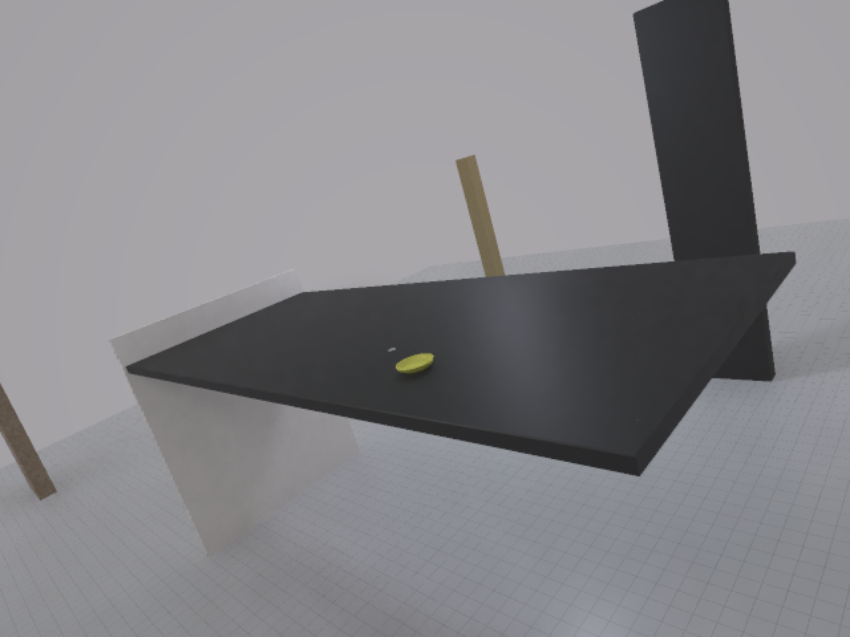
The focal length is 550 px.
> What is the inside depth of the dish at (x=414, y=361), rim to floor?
0.4 inches
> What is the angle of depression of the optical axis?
15 deg
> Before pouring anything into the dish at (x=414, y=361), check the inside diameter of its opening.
3.1 inches
